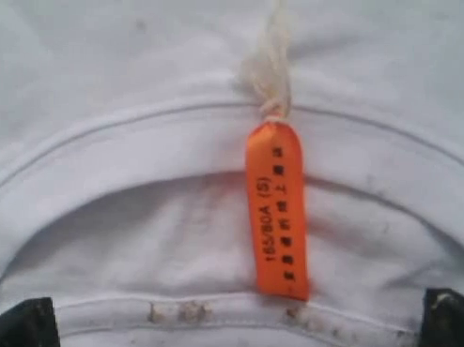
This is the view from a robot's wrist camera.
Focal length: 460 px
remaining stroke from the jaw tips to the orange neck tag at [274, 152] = 13 mm
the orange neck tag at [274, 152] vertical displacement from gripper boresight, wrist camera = up 43 mm
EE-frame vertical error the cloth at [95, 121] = up 49 mm
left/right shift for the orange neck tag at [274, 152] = right 9 mm
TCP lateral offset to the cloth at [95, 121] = left 39 mm
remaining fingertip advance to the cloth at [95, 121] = 25 mm
